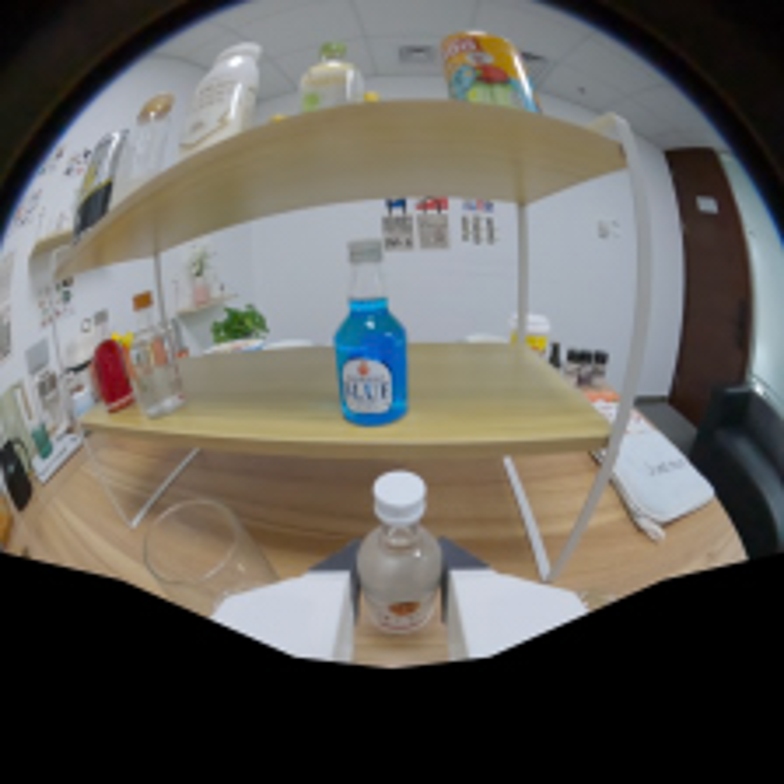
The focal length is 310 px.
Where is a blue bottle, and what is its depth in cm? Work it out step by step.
Location: (372, 355)
Opposite edges: (364, 243), (375, 425)
Size in pixels = sqrt((375 - 364)^2 + (425 - 243)^2) = 182 px
Actual size: about 9.6 cm
Depth = focal length * actual size / size in pixels = 310 * 9.6 / 182 = 16.4 cm
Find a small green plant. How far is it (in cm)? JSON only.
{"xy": [239, 323], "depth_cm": 129.3}
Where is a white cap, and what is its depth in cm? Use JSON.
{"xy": [400, 509], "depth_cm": 8.9}
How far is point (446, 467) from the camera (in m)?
0.381
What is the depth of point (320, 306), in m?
1.934
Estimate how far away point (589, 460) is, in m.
0.360
